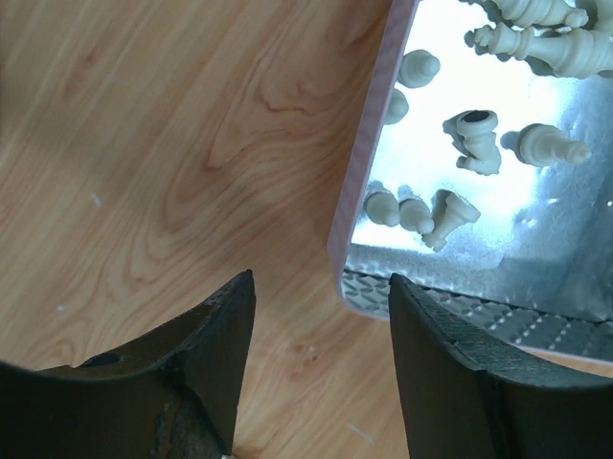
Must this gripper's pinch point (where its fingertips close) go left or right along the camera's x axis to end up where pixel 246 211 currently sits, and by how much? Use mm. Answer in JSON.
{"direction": "left", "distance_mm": 35}

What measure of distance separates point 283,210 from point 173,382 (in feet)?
0.469

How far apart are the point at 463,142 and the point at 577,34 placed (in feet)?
0.197

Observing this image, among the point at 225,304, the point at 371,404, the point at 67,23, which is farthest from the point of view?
the point at 371,404

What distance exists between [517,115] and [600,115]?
0.132 feet

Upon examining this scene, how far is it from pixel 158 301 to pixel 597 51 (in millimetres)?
234

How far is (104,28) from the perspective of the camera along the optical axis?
18.1 cm

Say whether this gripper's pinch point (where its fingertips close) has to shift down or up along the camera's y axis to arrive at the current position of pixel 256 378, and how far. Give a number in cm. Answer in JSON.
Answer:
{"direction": "down", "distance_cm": 6.6}

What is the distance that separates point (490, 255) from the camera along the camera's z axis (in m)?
0.212

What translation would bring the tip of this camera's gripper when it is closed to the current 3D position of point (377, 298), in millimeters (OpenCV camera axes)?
(27, 13, 39)

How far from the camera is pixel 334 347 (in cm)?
23.3

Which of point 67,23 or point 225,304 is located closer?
point 225,304

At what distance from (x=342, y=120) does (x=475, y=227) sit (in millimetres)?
86

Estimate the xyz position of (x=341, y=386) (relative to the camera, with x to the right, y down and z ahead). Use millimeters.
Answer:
(21, 92, 241)

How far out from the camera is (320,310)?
0.225m

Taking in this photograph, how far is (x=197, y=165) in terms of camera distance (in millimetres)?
200

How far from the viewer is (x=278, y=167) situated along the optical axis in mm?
200

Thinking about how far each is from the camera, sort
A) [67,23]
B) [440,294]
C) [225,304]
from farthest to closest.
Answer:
[440,294], [67,23], [225,304]

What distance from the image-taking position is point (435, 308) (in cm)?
10.6

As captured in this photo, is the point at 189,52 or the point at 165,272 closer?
the point at 189,52

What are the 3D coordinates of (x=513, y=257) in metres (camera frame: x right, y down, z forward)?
(0.109, 0.015, 0.212)

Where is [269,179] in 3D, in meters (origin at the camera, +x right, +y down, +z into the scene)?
(-0.018, -0.024, 0.202)

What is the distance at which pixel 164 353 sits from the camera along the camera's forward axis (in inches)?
3.10

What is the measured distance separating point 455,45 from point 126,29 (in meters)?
0.143

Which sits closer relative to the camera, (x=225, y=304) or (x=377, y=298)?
(x=225, y=304)

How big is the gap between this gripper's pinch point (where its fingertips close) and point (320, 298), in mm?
76

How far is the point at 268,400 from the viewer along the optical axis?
0.795 ft
